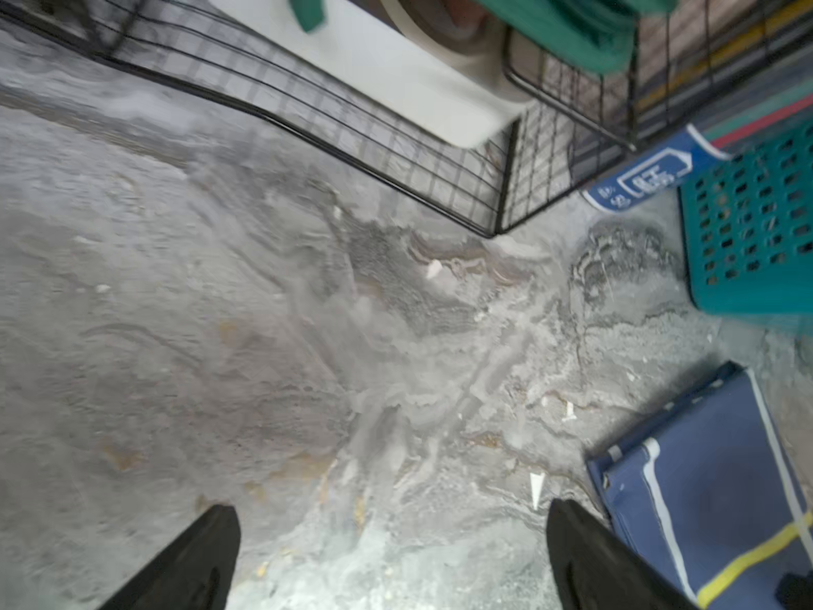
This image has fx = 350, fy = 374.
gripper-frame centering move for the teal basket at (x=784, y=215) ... right by 23 centimeters / up by 4 centimeters
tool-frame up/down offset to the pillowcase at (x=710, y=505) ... down by 12 centimeters
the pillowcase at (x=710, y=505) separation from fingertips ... 26 centimeters
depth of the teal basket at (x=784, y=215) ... 21 centimeters
